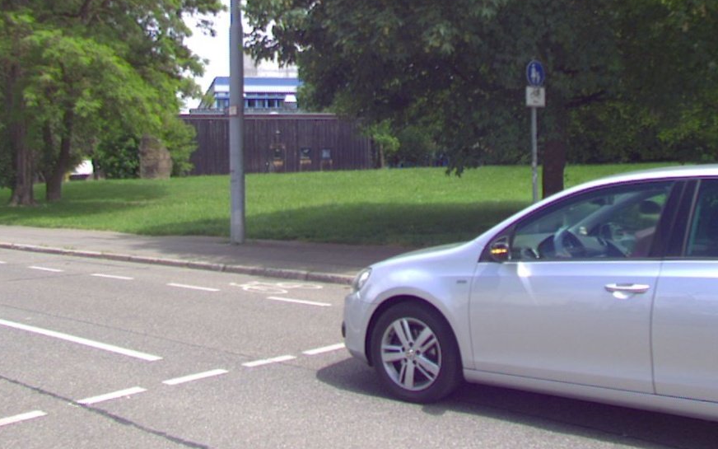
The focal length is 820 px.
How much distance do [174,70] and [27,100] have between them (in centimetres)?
628

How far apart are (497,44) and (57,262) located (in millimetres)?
8394

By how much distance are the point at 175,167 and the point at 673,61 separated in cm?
3766

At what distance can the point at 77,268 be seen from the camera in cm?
1314

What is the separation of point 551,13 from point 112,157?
39.2 m

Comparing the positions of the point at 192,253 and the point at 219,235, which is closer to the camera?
the point at 192,253

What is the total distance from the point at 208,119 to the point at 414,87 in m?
42.3

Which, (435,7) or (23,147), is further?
(23,147)

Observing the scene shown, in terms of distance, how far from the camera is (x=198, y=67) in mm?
32257

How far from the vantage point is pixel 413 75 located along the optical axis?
15.0 m

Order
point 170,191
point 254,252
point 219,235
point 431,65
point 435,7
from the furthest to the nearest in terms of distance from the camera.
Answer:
point 170,191 → point 219,235 → point 431,65 → point 254,252 → point 435,7

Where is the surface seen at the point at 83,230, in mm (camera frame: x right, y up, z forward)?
(-7059, -147, 20972)

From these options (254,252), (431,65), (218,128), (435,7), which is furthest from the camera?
(218,128)

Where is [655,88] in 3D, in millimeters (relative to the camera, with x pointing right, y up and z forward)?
(5389, 2410, 14924)

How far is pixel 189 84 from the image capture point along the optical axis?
2876cm

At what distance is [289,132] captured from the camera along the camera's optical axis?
57.0 m

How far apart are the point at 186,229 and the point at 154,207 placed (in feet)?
31.2

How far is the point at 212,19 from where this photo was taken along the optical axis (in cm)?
3155

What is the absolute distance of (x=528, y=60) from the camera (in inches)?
520

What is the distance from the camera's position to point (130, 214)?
2584 cm

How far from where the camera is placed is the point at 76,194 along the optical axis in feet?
117

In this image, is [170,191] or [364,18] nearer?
[364,18]

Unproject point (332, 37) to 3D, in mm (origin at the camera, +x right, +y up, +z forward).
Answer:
(-438, 2980, 13257)
